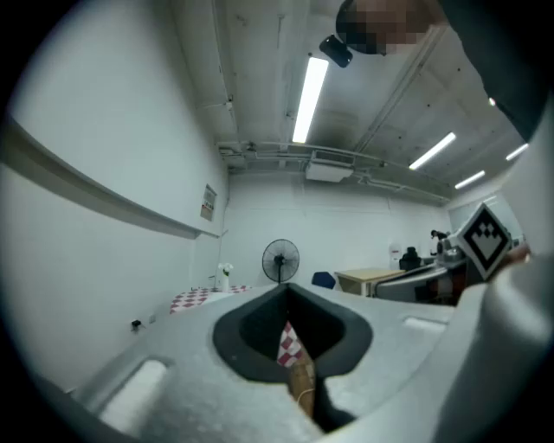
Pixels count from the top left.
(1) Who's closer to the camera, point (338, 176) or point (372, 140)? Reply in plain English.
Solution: point (372, 140)
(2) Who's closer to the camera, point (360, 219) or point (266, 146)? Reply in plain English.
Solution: point (266, 146)
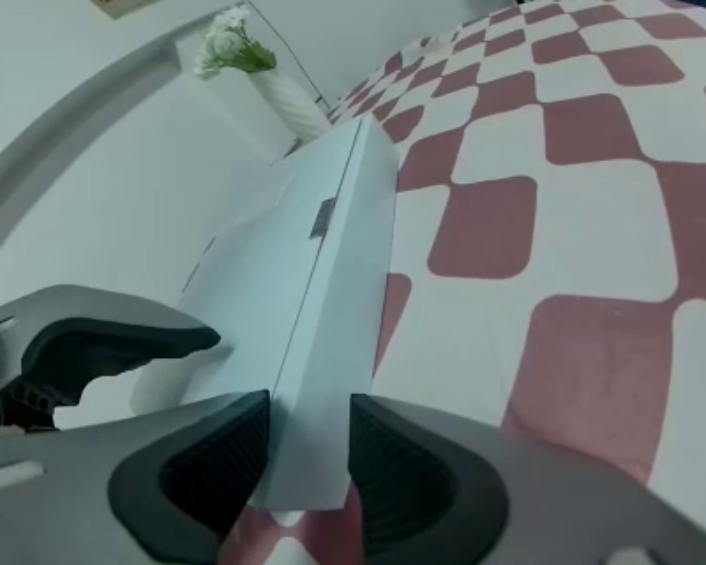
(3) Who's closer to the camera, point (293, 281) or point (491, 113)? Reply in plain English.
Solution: point (293, 281)
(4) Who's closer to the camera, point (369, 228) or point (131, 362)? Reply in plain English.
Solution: point (131, 362)
